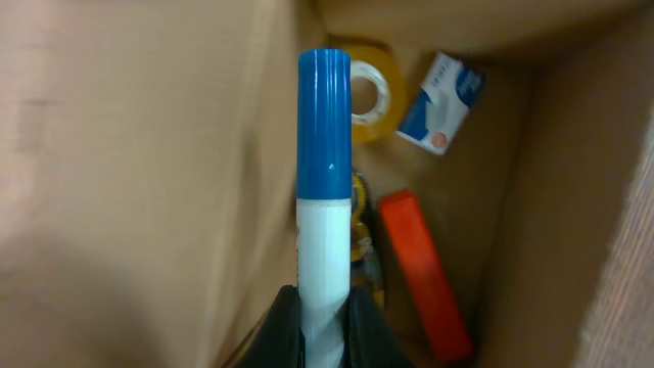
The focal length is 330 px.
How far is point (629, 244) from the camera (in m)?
0.105
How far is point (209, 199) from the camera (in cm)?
13.4
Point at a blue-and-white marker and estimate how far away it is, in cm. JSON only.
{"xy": [323, 86], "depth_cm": 8.6}
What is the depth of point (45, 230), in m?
0.169
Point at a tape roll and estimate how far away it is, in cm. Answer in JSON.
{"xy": [375, 124], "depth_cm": 20.1}
